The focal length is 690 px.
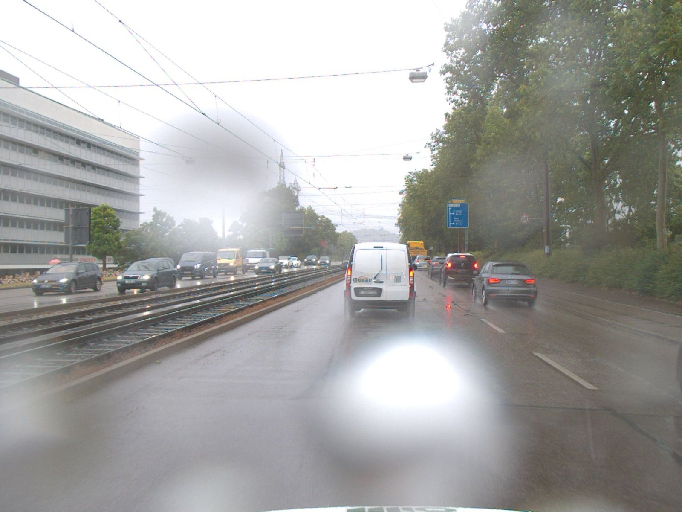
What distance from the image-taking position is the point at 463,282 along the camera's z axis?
111 feet

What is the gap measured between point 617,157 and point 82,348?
89.4ft

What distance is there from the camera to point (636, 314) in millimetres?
18532

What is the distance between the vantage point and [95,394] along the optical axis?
7.52 metres

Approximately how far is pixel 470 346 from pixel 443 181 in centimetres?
4797

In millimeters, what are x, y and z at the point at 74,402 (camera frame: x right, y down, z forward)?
(-2688, 1404, 7062)

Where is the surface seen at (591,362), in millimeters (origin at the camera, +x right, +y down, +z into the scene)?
(3813, 1534, 10353)

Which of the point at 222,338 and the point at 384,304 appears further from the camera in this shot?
the point at 384,304

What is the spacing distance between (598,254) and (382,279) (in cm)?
2001

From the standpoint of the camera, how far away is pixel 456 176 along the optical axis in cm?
5804

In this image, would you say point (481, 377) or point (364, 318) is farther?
point (364, 318)

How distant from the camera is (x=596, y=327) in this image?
52.9 ft

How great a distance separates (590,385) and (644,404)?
926mm

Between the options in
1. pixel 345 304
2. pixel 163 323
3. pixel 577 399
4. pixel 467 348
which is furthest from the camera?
pixel 163 323

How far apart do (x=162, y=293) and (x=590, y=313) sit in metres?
19.2

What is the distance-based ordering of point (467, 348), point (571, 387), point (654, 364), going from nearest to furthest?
point (571, 387)
point (654, 364)
point (467, 348)

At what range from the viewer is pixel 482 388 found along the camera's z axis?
7.99 m

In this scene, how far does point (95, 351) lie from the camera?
1330cm

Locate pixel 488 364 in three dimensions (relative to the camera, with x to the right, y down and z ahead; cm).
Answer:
(216, 151, 1000)

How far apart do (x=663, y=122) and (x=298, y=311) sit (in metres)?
14.2

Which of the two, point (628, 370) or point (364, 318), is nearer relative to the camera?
point (628, 370)

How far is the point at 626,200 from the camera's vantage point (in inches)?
1491

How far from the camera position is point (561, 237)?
56.1 meters
